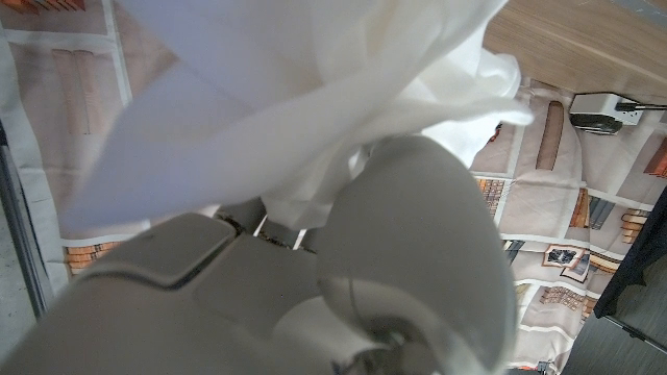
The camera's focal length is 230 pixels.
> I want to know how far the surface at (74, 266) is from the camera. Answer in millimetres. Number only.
512
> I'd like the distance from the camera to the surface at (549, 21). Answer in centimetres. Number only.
33.7
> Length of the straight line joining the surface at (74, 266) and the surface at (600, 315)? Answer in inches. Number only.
97.1
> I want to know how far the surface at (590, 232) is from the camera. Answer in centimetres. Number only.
69.5
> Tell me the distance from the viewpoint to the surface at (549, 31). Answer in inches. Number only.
14.3
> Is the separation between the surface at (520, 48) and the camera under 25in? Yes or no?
yes
